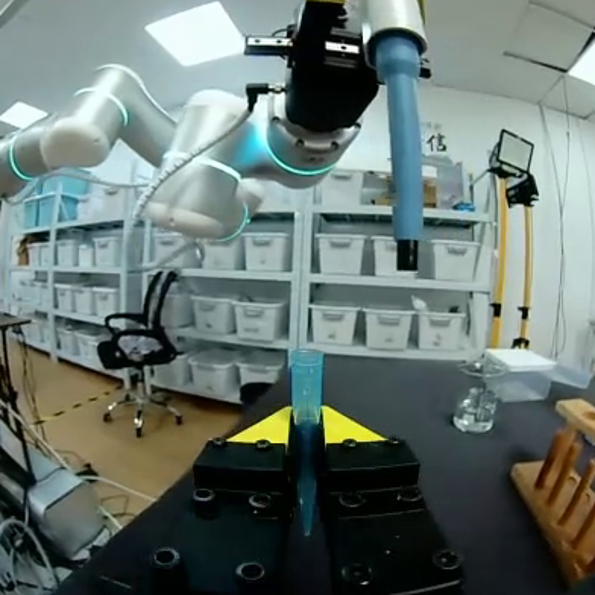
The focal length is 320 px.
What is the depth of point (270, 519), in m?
0.064
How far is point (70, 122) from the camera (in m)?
0.331
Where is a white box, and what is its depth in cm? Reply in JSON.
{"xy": [340, 249], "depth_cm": 185.1}
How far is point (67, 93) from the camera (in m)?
2.016
